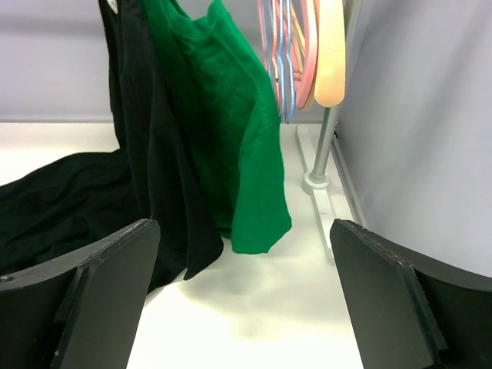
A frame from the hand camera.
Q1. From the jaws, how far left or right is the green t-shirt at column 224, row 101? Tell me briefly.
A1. Roughly 2.5 cm left.

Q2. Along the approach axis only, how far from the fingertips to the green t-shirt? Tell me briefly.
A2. 24.0 cm from the fingertips.

